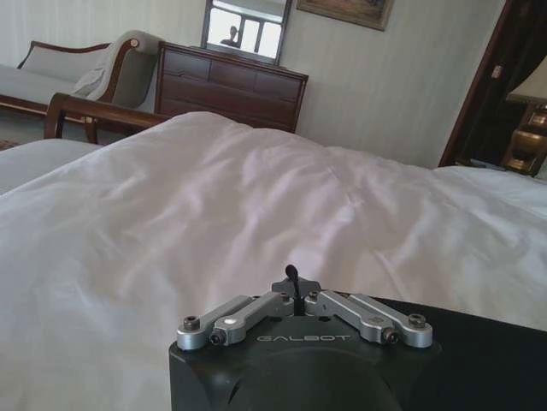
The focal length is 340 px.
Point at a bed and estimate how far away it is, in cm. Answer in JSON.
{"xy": [256, 206], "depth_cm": 54.1}
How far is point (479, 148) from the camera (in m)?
3.14
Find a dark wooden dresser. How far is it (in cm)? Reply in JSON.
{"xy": [232, 86], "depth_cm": 262.4}
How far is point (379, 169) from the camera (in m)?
1.01
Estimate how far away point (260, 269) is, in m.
0.38
